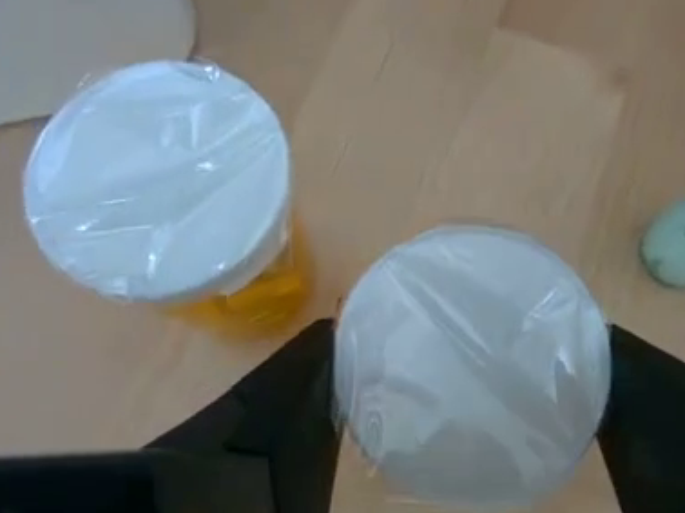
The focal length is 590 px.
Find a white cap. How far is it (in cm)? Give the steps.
Pixel: (158, 162)
Edges: (24, 181), (289, 181)
Span in the image = 289 - 24 = 265 px
Physical span ≈ 4.5 cm
Distance from the camera = focal length · physical span / span in the image = 590 · 4.5 / 265 = 10.0 cm
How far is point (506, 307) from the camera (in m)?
0.094
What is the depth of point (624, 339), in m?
0.099
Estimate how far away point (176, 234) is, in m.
0.098
